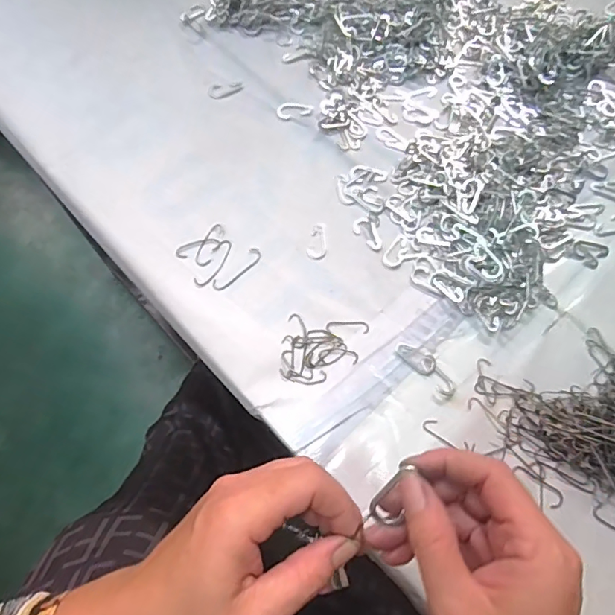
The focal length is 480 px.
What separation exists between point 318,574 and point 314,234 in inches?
11.98

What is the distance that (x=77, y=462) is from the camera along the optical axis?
3.814 feet

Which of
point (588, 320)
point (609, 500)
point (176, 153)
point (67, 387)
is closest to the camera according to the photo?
point (609, 500)

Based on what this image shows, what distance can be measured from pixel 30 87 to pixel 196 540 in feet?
1.751

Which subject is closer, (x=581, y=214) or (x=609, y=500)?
(x=609, y=500)

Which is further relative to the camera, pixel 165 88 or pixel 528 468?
pixel 165 88

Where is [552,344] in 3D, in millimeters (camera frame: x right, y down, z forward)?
(215, 32, 423)

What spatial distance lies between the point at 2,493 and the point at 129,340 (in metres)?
0.455

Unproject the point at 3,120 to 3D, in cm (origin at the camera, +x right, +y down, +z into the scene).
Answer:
(-31.9, -19.5, 50.5)

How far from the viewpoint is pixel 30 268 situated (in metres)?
1.322

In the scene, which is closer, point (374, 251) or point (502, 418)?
point (502, 418)

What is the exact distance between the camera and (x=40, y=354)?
1.228 m

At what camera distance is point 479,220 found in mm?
452

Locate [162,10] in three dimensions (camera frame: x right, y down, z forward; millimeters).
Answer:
(-176, -361, 586)

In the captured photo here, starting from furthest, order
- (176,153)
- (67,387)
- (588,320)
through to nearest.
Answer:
1. (67,387)
2. (176,153)
3. (588,320)

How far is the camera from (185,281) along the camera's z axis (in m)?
0.434

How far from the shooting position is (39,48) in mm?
553

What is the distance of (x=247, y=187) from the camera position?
1.577 ft

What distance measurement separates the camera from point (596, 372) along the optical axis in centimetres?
41.2

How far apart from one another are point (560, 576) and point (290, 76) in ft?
1.691

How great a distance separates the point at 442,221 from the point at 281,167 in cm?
16.9

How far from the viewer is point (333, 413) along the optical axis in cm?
39.3

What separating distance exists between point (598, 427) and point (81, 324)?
1.190m
